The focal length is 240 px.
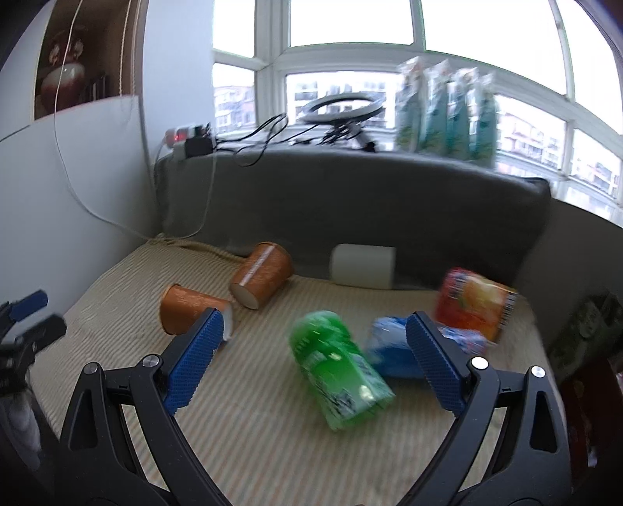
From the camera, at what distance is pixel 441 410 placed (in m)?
0.184

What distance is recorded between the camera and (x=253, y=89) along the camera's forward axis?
98.8 cm

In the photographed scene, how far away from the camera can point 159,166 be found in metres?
0.482

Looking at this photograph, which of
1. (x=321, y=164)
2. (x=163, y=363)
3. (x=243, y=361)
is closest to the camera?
(x=163, y=363)

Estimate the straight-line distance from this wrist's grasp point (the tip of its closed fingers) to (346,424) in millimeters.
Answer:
132

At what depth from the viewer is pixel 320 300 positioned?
14.11 inches

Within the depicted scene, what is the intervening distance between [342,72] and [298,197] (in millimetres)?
926

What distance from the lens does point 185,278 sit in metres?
0.402

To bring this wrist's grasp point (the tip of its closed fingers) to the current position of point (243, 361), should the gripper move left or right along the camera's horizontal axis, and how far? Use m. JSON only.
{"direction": "left", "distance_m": 0.085}

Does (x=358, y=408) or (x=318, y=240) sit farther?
(x=318, y=240)

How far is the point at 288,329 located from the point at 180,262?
0.942ft

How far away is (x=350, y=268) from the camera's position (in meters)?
0.375

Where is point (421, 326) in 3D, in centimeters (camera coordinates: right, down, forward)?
(4.8, 3.5, 9.4)

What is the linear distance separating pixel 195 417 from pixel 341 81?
4.164 ft

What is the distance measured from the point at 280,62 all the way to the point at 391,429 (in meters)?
1.342

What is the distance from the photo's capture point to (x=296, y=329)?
9.35 inches

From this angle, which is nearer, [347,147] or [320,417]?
[320,417]

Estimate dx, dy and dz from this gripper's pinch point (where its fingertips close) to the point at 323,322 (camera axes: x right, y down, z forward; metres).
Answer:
(0.010, 0.041, 0.108)

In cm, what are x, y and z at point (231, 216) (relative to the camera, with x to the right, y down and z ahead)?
(-16.4, -5.9, 46.3)

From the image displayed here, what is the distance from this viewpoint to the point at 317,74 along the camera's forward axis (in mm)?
960

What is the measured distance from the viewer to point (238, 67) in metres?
0.806

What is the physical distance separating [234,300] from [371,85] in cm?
109.5

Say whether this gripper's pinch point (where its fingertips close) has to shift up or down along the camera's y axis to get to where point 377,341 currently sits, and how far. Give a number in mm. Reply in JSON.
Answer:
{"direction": "down", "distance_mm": 58}

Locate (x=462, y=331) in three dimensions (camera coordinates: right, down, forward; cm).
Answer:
(15.9, 9.0, 20.7)

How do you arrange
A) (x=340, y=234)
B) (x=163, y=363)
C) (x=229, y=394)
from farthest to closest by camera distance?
(x=340, y=234) > (x=229, y=394) > (x=163, y=363)

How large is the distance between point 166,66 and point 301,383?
80.1 cm
